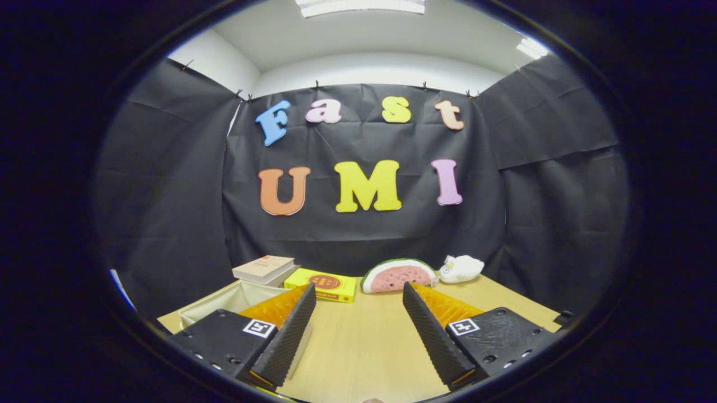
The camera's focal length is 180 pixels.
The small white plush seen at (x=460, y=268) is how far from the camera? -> 62.2 centimeters
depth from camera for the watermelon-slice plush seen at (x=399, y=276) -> 63.7 centimeters
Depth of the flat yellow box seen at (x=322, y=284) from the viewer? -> 63.0 centimeters
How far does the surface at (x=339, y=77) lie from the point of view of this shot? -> 105.8 centimeters
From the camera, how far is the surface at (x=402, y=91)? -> 103.4 centimeters
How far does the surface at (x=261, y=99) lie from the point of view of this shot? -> 102.8 centimeters
